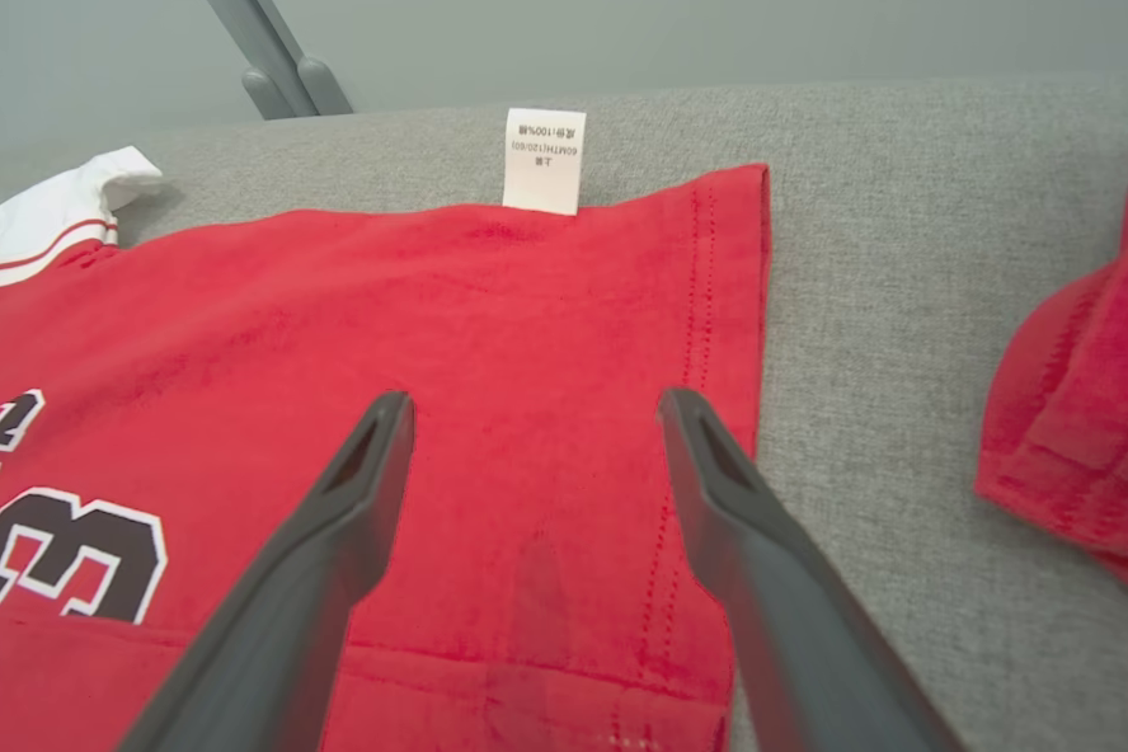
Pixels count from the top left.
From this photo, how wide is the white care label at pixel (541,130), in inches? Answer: roughly 0.9 in
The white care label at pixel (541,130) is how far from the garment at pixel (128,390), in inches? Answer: roughly 6.1 in
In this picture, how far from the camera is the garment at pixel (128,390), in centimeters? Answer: roughly 20.1 cm
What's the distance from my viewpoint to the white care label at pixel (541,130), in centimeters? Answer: roughly 18.9 cm
